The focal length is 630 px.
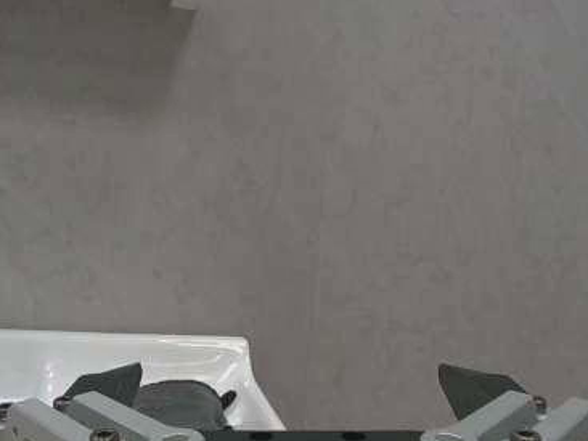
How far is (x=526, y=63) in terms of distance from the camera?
0.80 metres

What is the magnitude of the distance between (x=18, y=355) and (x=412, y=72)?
1.796ft

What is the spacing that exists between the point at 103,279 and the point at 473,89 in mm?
499

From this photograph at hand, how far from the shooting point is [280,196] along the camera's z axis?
0.73 metres

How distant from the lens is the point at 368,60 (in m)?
0.75

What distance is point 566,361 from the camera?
85.5cm

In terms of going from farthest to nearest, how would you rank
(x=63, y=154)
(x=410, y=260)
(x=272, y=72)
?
(x=410, y=260) → (x=272, y=72) → (x=63, y=154)

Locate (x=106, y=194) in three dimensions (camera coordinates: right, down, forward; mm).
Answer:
(-204, -28, 670)

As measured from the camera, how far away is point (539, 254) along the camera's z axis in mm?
830

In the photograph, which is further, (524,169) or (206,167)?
(524,169)

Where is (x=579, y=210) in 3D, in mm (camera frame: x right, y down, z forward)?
(375, -12, 842)

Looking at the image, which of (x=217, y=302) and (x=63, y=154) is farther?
(x=217, y=302)

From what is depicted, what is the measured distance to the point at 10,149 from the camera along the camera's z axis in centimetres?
63.8

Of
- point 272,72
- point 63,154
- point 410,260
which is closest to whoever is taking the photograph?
point 63,154

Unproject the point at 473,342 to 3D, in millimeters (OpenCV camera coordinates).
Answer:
(230, 158, 815)

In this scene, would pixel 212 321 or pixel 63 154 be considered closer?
pixel 63 154

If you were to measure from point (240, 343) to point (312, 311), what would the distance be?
0.337ft

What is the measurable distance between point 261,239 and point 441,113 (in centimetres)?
27.2

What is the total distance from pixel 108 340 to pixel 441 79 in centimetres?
49.6

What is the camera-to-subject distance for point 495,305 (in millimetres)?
819

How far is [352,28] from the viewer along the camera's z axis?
737 millimetres

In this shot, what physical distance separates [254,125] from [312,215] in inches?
4.92

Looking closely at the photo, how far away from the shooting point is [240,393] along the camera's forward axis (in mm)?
629
